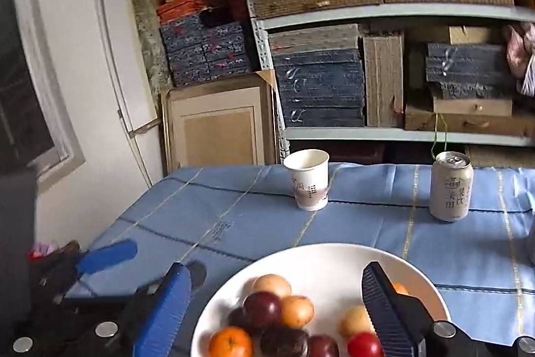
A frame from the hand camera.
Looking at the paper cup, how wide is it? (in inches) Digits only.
2.3
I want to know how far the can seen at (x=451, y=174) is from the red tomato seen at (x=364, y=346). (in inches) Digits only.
10.5
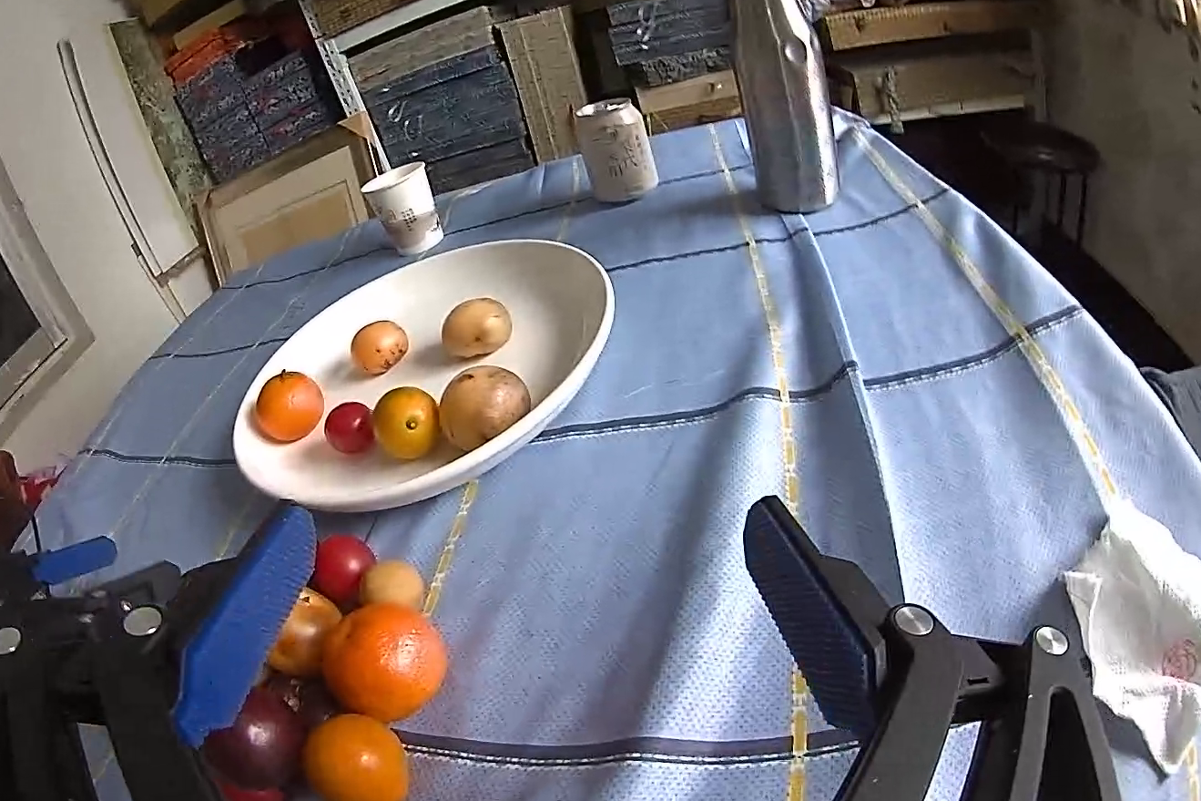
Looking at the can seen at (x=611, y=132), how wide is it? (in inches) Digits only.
2.5
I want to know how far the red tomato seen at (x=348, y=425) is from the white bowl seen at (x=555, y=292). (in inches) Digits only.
6.4
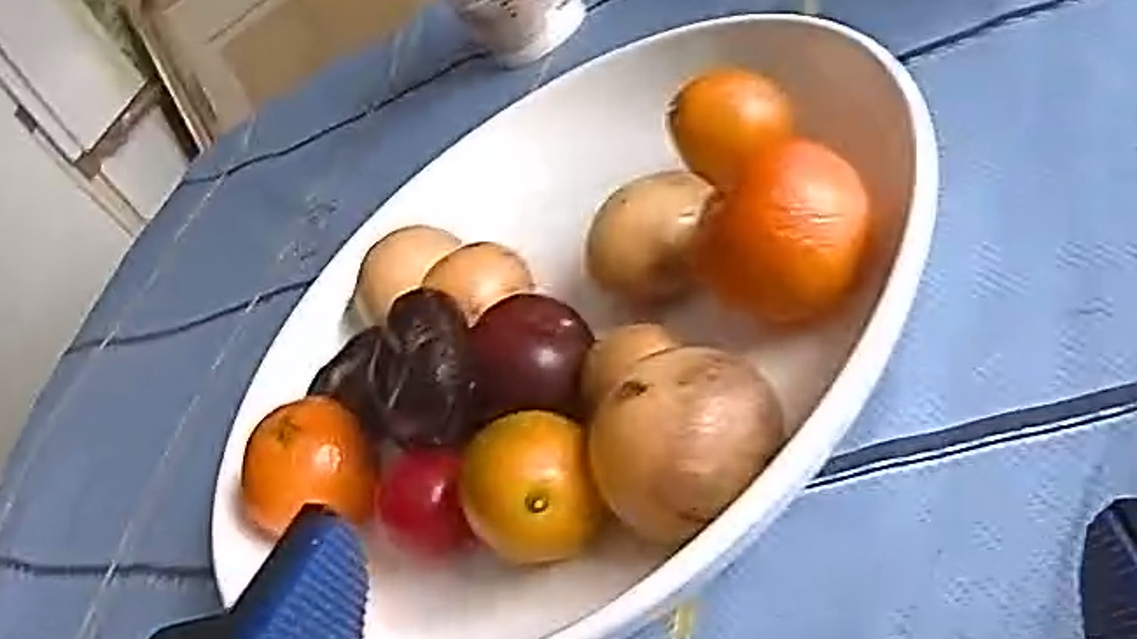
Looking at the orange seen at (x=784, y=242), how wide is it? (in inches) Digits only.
1.6
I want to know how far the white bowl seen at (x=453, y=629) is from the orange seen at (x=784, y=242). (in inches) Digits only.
5.2
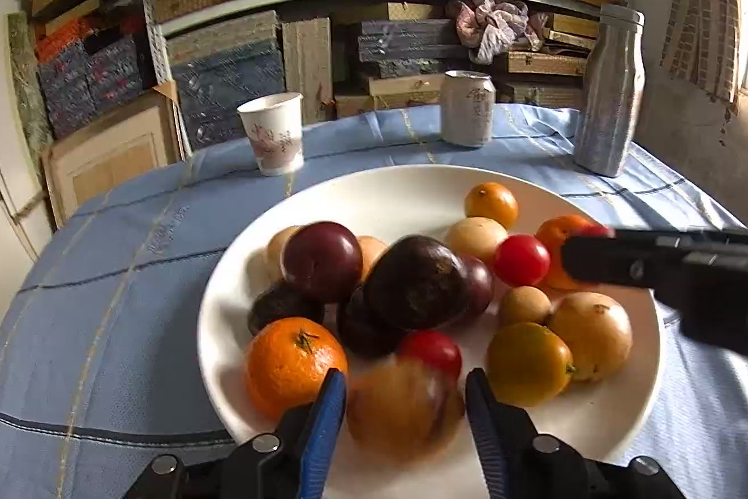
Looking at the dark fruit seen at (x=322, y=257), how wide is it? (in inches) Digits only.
1.5
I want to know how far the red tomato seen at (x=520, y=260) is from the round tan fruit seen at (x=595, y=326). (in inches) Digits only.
2.2
